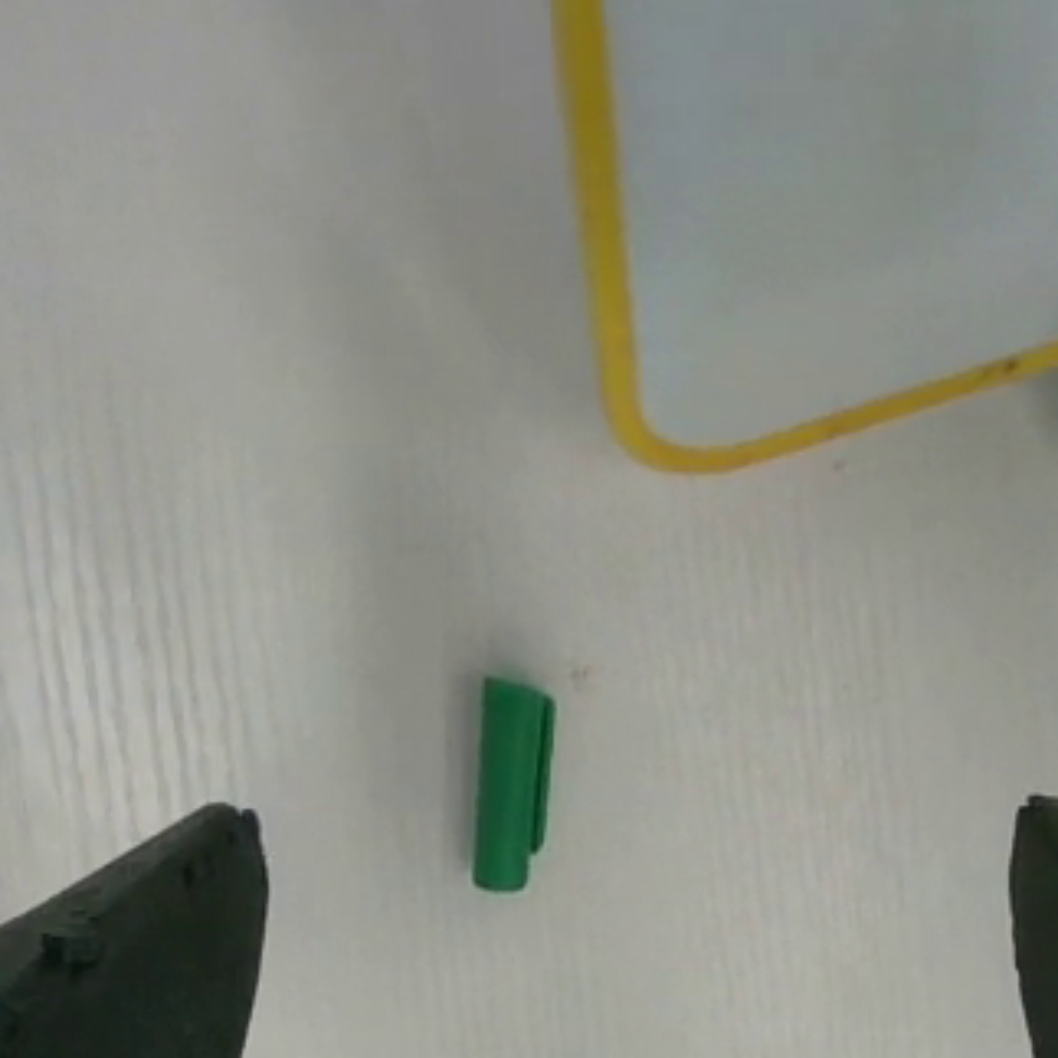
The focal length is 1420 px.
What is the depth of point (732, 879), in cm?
29.2
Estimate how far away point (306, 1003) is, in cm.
28.0
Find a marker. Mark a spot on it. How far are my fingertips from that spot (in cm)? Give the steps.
Where the fingertips would meet: at (632, 836), depth ≈ 14.9 cm
Marker: at (519, 705), depth ≈ 27.1 cm
Forward = object depth - fingertip depth = 27.1 - 14.9 = 12.2 cm
Right of the fingertips ≈ -2.3 cm
Down from the fingertips ≈ -1.0 cm
Distance = √(forward² + right² + down²) = √(12.2² + (-2.3)² + (-1.0)²) = 12.5 cm
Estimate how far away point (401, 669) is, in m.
0.275
